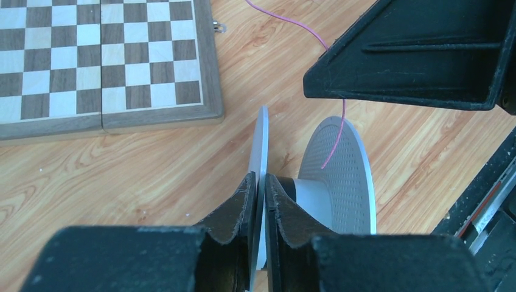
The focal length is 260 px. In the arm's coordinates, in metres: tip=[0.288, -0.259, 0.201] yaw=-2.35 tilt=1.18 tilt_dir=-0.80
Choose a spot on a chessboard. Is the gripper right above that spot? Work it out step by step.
Chessboard: pixel (110, 65)
Spot straight below the gripper: (249, 205)
Gap right in the picture ≈ -0.181 m
Gap up in the picture ≈ 0.166 m
Picture right, in the arm's axes = (cos(yaw), sin(yaw)) = (cos(-2.35), sin(-2.35)) = (-0.703, -0.711)
Picture up, in the arm's axes = (-sin(yaw), cos(yaw)) = (0.711, -0.703)
Move = gap right × picture right + gap up × picture up = -0.181 × (-0.703, -0.711) + 0.166 × (0.711, -0.703) = (0.245, 0.012) m
Goal = tip + move = (0.288, -0.259) + (0.245, 0.012) = (0.533, -0.247) m
Length of the move = √(0.245² + 0.012²) = 0.245 m
Lined up (within 0.02 m)? 0.245 ≥ 0.02, so no
